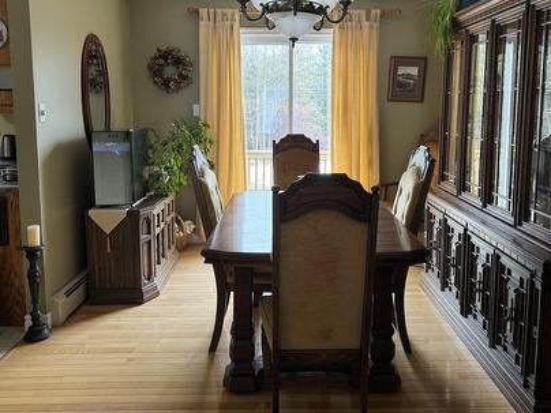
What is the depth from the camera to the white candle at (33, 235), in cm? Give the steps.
Opposite edges: (33, 224), (33, 247)
Physical size across the view ≈ 13.5 cm
Size in the image = 247 − 224 = 23 px
Focal length ≈ 480 px
Distance from the camera = focal length × physical size / size in the image = 480 × 13.5 / 23 = 281.7 cm
